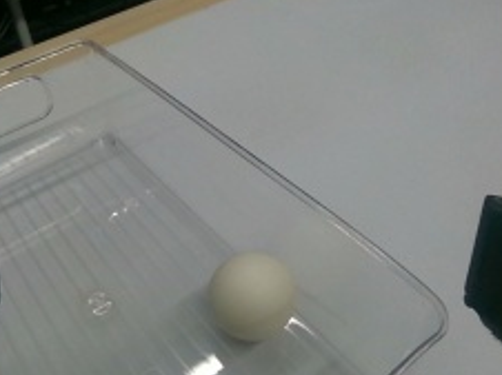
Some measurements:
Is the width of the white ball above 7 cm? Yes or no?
no
